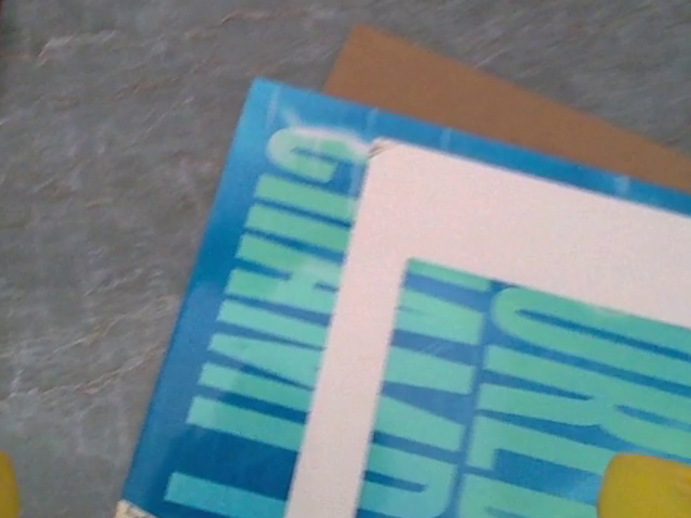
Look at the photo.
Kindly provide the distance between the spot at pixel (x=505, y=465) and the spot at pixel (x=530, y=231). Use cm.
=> They're about 9.8cm apart.
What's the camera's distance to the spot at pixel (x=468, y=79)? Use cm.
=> 27.3cm from the camera.
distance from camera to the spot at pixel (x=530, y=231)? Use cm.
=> It's about 25.7cm away.
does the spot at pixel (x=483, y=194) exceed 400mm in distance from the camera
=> No
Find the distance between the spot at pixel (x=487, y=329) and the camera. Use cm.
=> Looks like 24.3cm.
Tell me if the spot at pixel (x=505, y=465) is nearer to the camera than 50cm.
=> Yes
